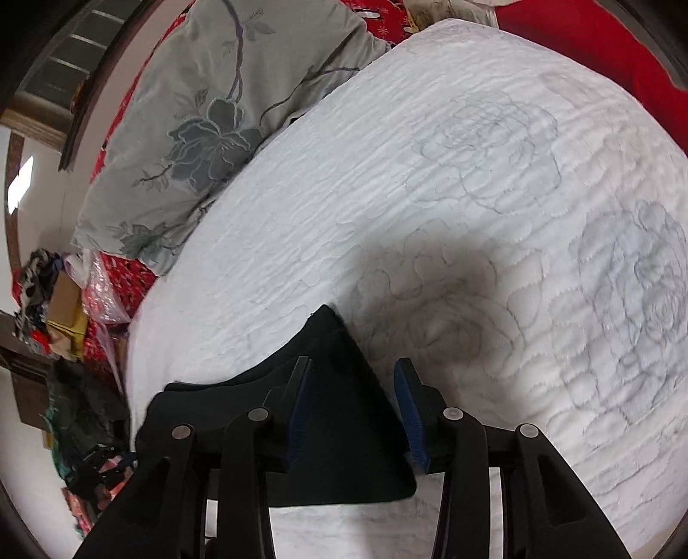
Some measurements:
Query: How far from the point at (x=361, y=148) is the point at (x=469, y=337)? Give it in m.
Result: About 0.169 metres.
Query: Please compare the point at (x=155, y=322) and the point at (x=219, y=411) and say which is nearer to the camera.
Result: The point at (x=219, y=411).
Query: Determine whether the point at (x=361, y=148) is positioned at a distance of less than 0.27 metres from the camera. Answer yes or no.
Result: Yes.
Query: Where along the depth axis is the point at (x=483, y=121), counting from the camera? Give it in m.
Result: About 0.133 metres.
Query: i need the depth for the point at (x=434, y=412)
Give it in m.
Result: About 0.079 metres.
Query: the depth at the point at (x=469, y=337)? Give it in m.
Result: About 0.117 metres.
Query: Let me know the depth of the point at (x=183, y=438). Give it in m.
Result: About 0.059 metres.
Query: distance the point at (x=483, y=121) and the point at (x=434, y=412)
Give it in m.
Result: About 0.174 metres.
